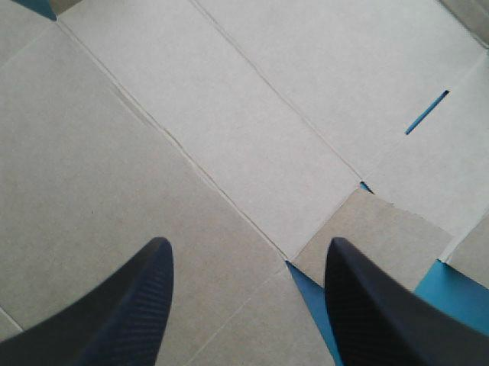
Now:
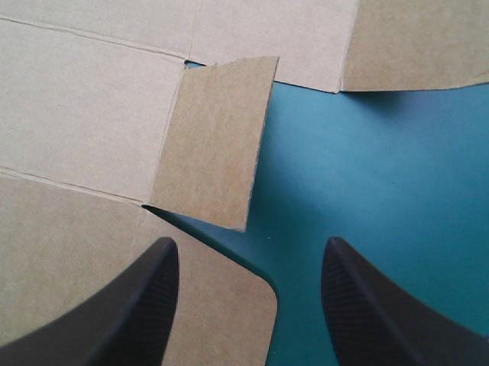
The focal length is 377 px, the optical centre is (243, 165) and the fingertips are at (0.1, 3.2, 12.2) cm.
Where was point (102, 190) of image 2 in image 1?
[265, 234]
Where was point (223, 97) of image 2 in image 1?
[394, 232]
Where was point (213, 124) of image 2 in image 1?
[379, 244]
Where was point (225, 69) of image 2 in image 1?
[402, 214]
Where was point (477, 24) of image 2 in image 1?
out of view
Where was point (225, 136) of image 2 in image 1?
[388, 260]
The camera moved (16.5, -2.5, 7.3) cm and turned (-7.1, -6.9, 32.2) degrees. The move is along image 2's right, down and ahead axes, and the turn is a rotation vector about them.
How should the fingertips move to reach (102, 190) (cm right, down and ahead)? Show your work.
Same point in image 1: (265, 234)
Lens distortion: small
With the camera's turn undone = (265, 234) rotated by (7.1, 6.9, -32.2) degrees = (329, 155)
Shift in x = 329 - 102 = 227 px
Pixels from centre = 329 - 243 = 86 px
Depth = (focal length * move right - pixels from centre * move ahead) / shift = (377 * 16.5 - 86 * 7.3) / 227 = (6220.5 - 627.8) / 227 = 5592.7 / 227 = 24.6 cm
Right of the camera = (x - centre x) * depth / focal length = (102 - 243) * 24.6 / 377 = -9.2 cm
Down from the camera = (y - centre y) * depth / focal length = (190 - 165) * 24.6 / 377 = 1.6 cm
Offset = (right, down, depth) - fingertips = (-9.2, 1.6, 24.6) - (0.1, 3.2, 12.2) = (-9.3, -1.6, 12.4) cm
If I closed now, would that point be between the fingertips? no
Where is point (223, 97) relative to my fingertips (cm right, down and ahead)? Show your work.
Same point in image 1: (394, 232)
Lens distortion: small
With the camera's turn undone = (394, 232) rotated by (7.1, 6.9, -32.2) degrees = (448, 81)
Shift in x = 448 - 223 = 225 px
Pixels from centre = 448 - 243 = 205 px
Depth = (focal length * move right - pixels from centre * move ahead) / shift = (377 * 16.5 - 205 * 7.3) / 225 = (6220.5 - 1496.5) / 225 = 4724 / 225 = 21.0 cm
Right of the camera = (x - centre x) * depth / focal length = (223 - 243) * 21.0 / 377 = -1.1 cm
Down from the camera = (y - centre y) * depth / focal length = (97 - 165) * 21.0 / 377 = -3.8 cm
Offset = (right, down, depth) - fingertips = (-1.1, -3.8, 21.0) - (0.1, 3.2, 12.2) = (-1.2, -7.0, 8.8) cm
If I closed now, would that point be between the fingertips? no
